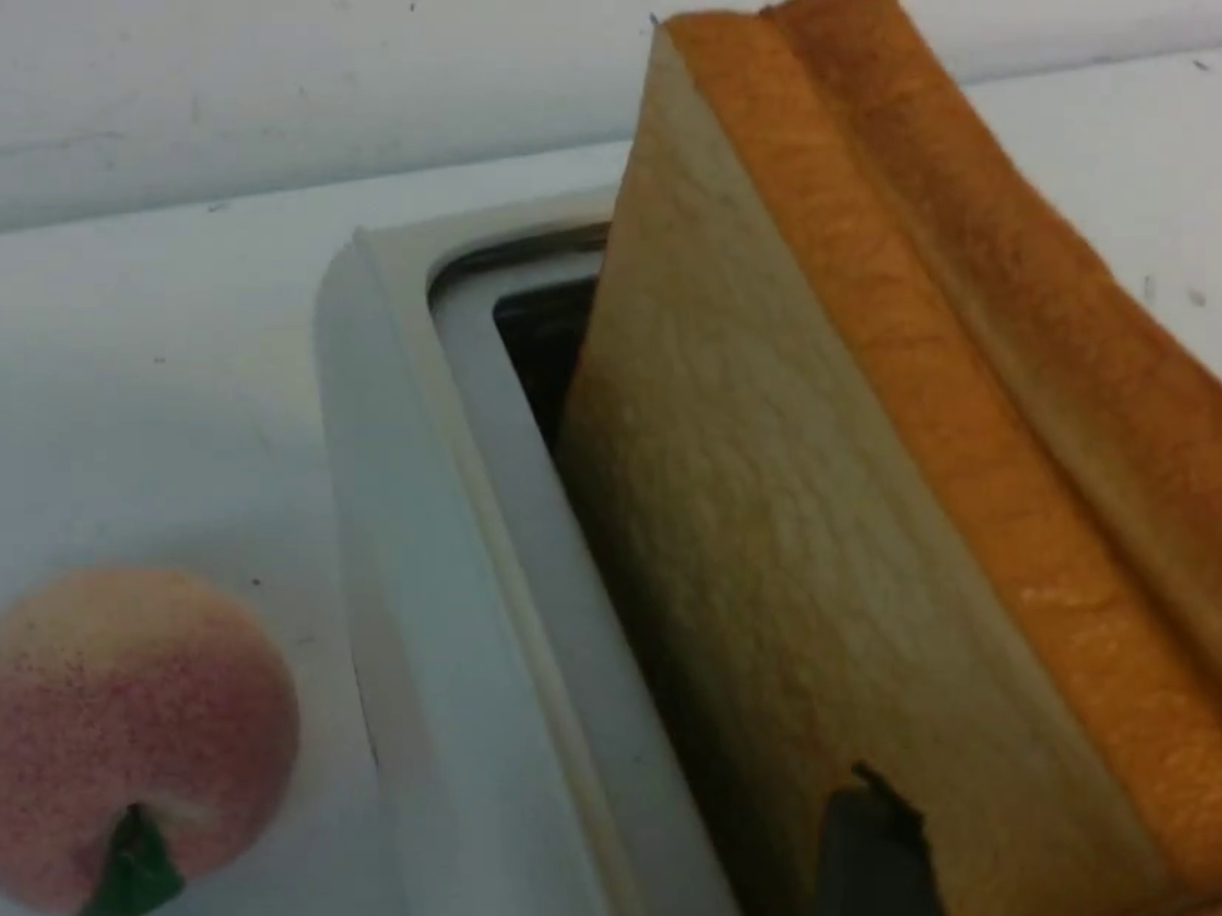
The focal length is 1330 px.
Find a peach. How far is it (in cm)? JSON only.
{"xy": [114, 733], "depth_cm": 27.6}
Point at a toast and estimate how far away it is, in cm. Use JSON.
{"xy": [853, 445], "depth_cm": 13.9}
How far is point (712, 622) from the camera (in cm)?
17.2
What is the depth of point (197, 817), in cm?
28.9
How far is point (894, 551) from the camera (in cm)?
13.5
